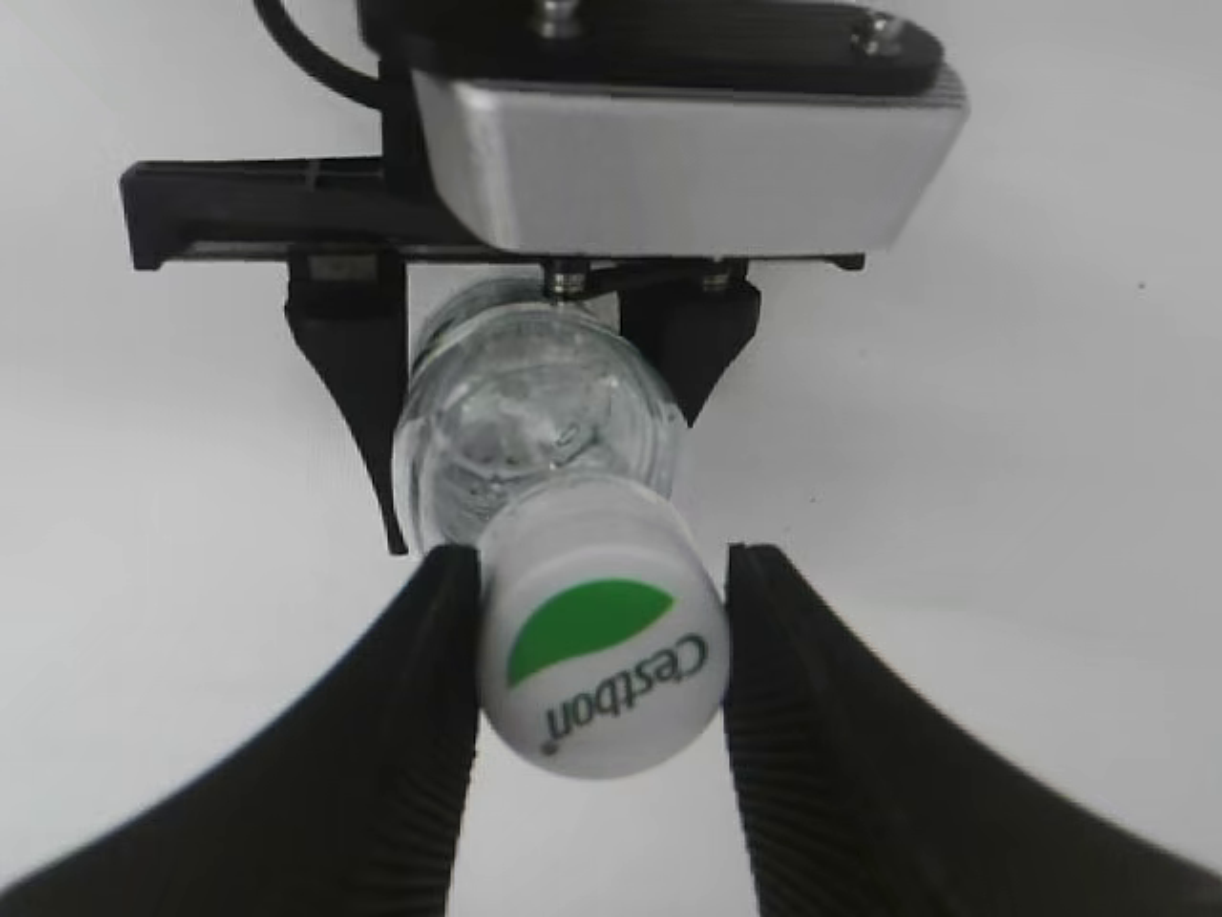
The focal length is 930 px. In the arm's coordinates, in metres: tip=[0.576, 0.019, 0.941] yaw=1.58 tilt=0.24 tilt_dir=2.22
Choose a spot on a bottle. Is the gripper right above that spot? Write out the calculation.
Bottle: pixel (537, 440)
Going straight down, the gripper lands at: (606, 620)
Offset right in the image ≈ -0.001 m
Offset up in the image ≈ 0.008 m
Image right, in the arm's axes = (cos(yaw), sin(yaw)) = (cos(1.58), sin(1.58)) = (-0.009, 1.000)
Image up, in the arm's axes = (-sin(yaw), cos(yaw)) = (-1.000, -0.009)
Move = offset right × image right + offset up × image up = -0.001 × (-0.009, 1.000) + 0.008 × (-1.000, -0.009) = (-0.008, -0.001) m
Goal = tip + move = (0.576, 0.019) + (-0.008, -0.001) = (0.568, 0.018) m
Length of the move = √((-0.008)² + (-0.001)²) = 0.008 m
Lined up (within 0.02 m)? 0.008 < 0.02, so yes
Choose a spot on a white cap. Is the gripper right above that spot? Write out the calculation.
White cap: pixel (604, 640)
Going straight down, the gripper lands at: (606, 620)
Offset right in the image ≈ -0.003 m
Offset up in the image ≈ 0.002 m
Image right, in the arm's axes = (cos(yaw), sin(yaw)) = (cos(1.58), sin(1.58)) = (-0.009, 1.000)
Image up, in the arm's axes = (-sin(yaw), cos(yaw)) = (-1.000, -0.009)
Move = offset right × image right + offset up × image up = -0.003 × (-0.009, 1.000) + 0.002 × (-1.000, -0.009) = (-0.002, -0.003) m
Goal = tip + move = (0.576, 0.019) + (-0.002, -0.003) = (0.574, 0.016) m
Length of the move = √((-0.002)² + (-0.003)²) = 0.004 m
Lined up (within 0.02 m)? 0.004 < 0.02, so yes
